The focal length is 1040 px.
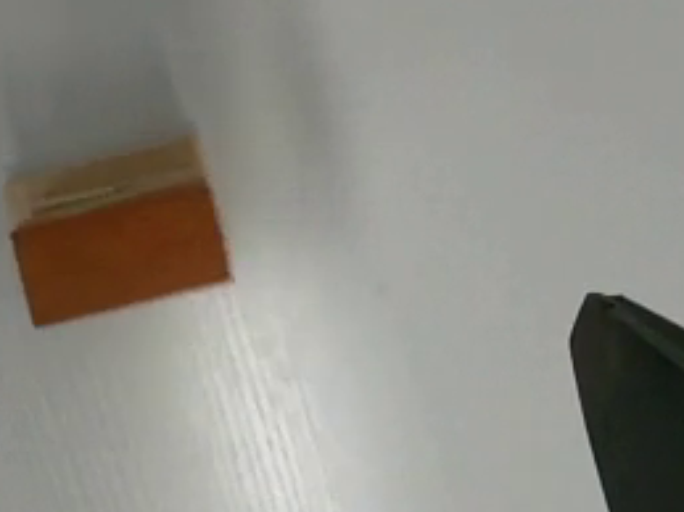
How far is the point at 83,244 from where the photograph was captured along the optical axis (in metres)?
0.295

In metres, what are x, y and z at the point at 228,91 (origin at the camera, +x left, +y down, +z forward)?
(0.044, -0.064, 0.395)

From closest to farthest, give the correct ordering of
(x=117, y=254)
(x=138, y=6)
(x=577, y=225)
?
(x=117, y=254) < (x=138, y=6) < (x=577, y=225)

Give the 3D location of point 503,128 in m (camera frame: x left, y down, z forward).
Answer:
(-0.063, -0.051, 0.415)

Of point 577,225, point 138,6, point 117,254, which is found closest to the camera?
point 117,254

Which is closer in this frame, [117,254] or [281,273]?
[117,254]

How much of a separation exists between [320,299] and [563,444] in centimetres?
11.8

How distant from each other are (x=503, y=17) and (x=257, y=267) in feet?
0.453

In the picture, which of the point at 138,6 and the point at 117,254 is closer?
the point at 117,254

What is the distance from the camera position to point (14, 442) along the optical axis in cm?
40.1

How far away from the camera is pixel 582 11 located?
0.414m

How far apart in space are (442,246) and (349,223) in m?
0.038

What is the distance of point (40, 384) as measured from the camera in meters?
0.400

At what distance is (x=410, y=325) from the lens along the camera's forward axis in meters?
0.420

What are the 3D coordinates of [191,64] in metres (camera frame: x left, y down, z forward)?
(0.058, -0.074, 0.392)

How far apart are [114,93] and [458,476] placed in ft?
0.673

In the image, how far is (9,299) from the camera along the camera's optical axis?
1.289ft

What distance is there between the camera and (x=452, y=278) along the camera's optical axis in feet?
1.378

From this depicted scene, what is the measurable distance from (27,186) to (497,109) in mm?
184

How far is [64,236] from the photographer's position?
294mm

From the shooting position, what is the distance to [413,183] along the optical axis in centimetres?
41.2

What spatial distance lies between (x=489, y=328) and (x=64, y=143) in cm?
18.3
